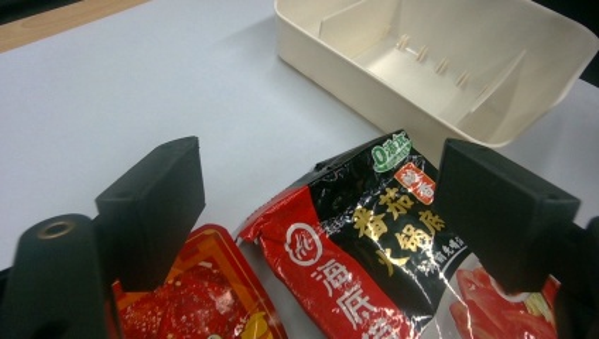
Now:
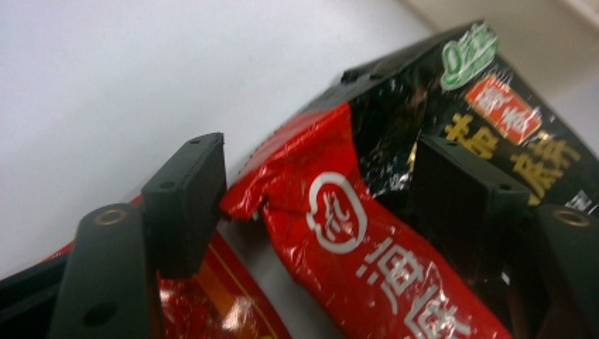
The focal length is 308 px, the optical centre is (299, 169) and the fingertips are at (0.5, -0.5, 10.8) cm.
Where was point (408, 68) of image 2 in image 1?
[347, 163]
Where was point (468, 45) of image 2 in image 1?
[390, 146]
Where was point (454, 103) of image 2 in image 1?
[385, 180]
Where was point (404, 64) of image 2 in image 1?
[345, 160]
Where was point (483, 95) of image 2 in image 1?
[406, 174]
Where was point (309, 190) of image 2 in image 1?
[287, 231]
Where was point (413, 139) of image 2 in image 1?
[355, 203]
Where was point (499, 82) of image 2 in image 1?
[415, 166]
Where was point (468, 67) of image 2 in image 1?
[392, 158]
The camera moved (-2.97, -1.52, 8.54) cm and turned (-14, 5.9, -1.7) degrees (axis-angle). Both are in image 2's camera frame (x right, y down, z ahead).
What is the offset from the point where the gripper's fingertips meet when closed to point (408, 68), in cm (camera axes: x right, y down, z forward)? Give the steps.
Same point in image 1: (347, 163)
Lens distortion: small
With the camera's turn undone = (347, 163) rotated by (14, -5.9, 1.7) degrees = (317, 87)
Parallax in x = 317 - 408 = -91 px
Pixels from centre = 317 - 299 = 18 px
Depth = (focal length * move right - pixels from centre * move ahead) / parallax = (308 * (-2.97) - 18 * 8.54) / (-91) = (-914.76 - 153.72) / (-91) = -1068.48 / (-91) = 11.7 cm
Right of the camera = (x - centre x) * depth / focal length = (408 - 299) * 11.7 / 308 = 4.1 cm
Down from the camera = (y - centre y) * depth / focal length = (68 - 169) * 11.7 / 308 = -3.8 cm
From the fingertips = (right, down, depth) - fingertips = (4.1, -3.8, 11.7) - (0.5, -0.5, 10.8) = (3.6, -3.3, 0.9) cm
Would the fingertips close on that exact spot? no
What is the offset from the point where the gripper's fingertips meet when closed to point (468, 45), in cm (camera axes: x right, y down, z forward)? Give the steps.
Same point in image 1: (390, 146)
Lens distortion: small
With the camera's turn undone = (390, 146) rotated by (14, -5.9, 1.7) degrees = (362, 71)
Parallax in x = 362 - 468 = -106 px
Pixels from centre = 362 - 299 = 63 px
Depth = (focal length * move right - pixels from centre * move ahead) / parallax = (308 * (-2.97) - 63 * 8.54) / (-106) = (-914.76 - 538.02) / (-106) = -1452.78 / (-106) = 13.7 cm
Right of the camera = (x - centre x) * depth / focal length = (468 - 299) * 13.7 / 308 = 7.5 cm
Down from the camera = (y - centre y) * depth / focal length = (45 - 169) * 13.7 / 308 = -5.5 cm
From the fingertips = (right, down, depth) - fingertips = (7.5, -5.5, 13.7) - (0.5, -0.5, 10.8) = (7.0, -5.0, 2.9) cm
Would the fingertips close on that exact spot? no
